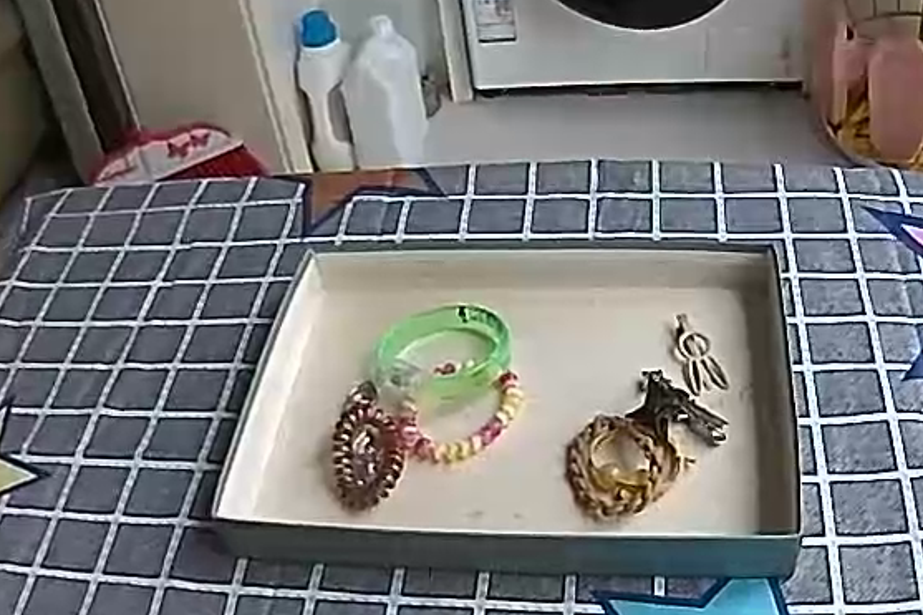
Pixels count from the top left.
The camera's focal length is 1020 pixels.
| width (the shallow rectangular tray at (507, 546)) | 30.4 cm. |
| measured depth of the shallow rectangular tray at (507, 546) | 47.1 cm. |
